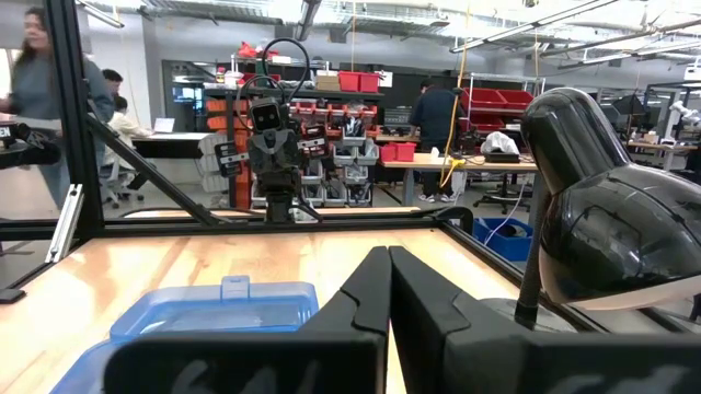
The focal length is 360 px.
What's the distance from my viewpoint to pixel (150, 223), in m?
approximately 0.70 meters
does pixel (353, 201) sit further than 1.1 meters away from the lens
yes
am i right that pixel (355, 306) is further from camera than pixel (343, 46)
no
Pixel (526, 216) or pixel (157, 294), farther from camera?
pixel (526, 216)
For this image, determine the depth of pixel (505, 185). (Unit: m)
approximately 3.60 meters
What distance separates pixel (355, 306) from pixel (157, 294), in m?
approximately 0.47 meters
